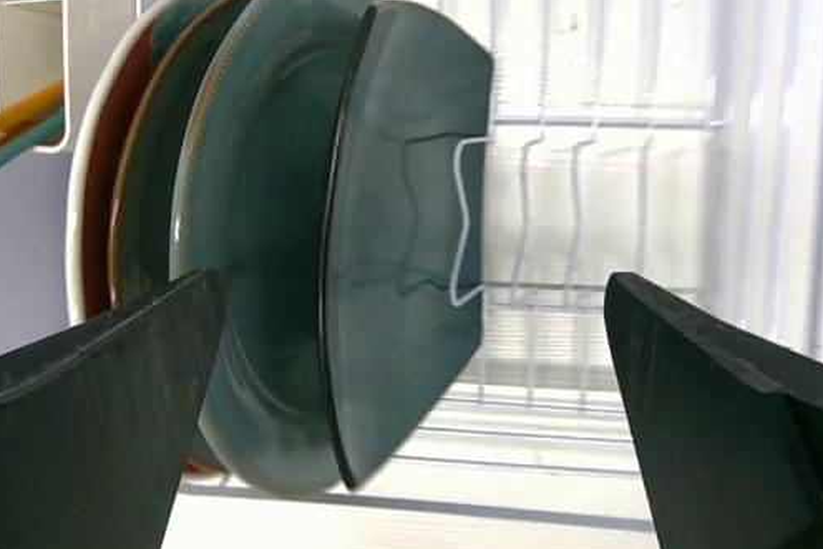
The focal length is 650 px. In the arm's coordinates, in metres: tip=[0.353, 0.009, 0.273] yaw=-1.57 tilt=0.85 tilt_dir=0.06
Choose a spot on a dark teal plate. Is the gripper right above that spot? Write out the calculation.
Dark teal plate: at (399, 339)
Spot straight below the gripper: (449, 234)
Error right in the image: about -0.017 m
Error up in the image: about -0.039 m
Image right, in the arm's axes = (cos(yaw), sin(yaw)) = (cos(-1.57), sin(-1.57)) = (0.001, -1.000)
Image up, in the arm's axes = (-sin(yaw), cos(yaw)) = (1.000, 0.001)
Move = error right * image right + error up * image up = -0.017 * (0.001, -1.000) + (-0.039) * (1.000, 0.001) = (-0.039, 0.017) m
Target = tip + move = (0.353, 0.009) + (-0.039, 0.017) = (0.314, 0.026) m
Distance to move = sqrt((-0.039)^2 + 0.017^2) = 0.043 m
Lined up (within 0.02 m)? 0.043 >= 0.02, so no
